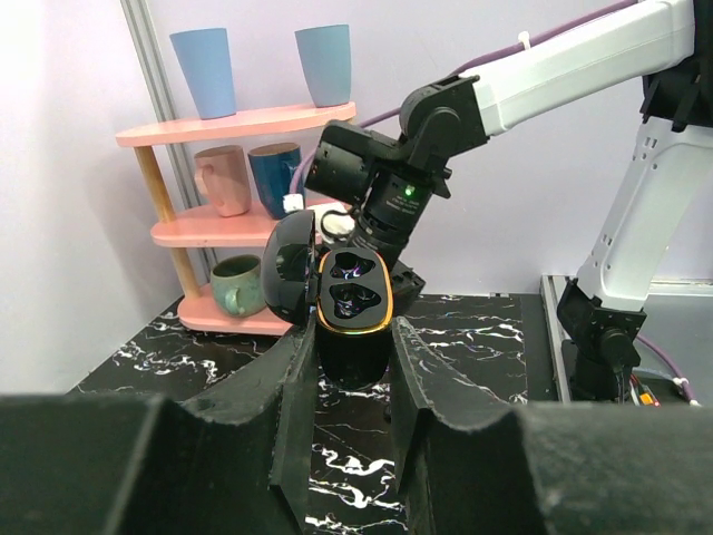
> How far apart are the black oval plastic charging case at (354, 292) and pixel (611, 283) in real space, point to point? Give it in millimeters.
My estimate is 423mm.
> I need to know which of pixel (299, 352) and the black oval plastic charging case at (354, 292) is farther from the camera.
My answer is the black oval plastic charging case at (354, 292).
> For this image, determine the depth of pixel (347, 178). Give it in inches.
I'd estimate 15.6in.
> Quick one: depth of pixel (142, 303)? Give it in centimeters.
It's 85.1cm away.
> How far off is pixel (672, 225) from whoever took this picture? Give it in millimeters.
423mm, roughly.
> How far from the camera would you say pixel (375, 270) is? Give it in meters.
Estimated at 0.139m.
